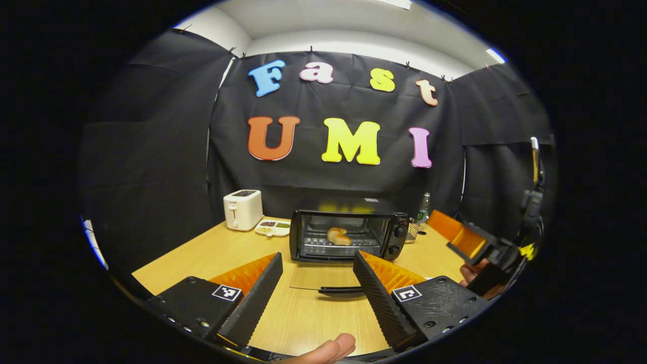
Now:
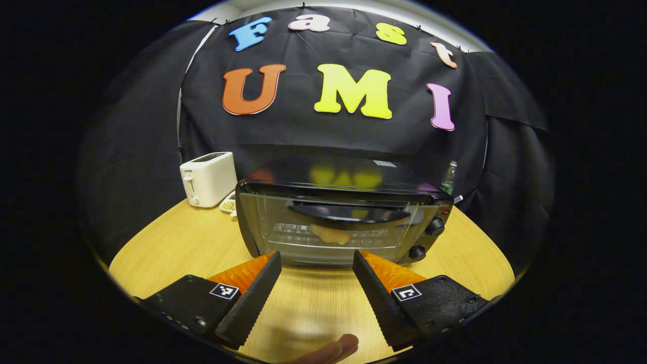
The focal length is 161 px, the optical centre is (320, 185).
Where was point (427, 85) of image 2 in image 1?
[409, 129]
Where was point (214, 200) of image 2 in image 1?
[250, 225]
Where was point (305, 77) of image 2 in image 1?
[314, 130]
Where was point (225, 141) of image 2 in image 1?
[251, 181]
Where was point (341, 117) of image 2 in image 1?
[342, 164]
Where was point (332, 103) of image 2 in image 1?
[335, 154]
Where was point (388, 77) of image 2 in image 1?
[378, 127]
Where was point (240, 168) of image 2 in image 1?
[265, 204]
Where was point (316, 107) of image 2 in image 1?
[323, 157]
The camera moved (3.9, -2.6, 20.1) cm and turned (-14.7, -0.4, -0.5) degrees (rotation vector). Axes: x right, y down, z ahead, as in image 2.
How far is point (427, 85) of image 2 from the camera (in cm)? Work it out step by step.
In image 1: (409, 129)
Lens distortion: too large to triangulate
Estimated depth ≈ 48.8 cm
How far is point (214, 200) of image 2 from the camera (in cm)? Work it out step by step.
In image 1: (250, 225)
Lens distortion: too large to triangulate
Estimated depth ≈ 40.1 cm
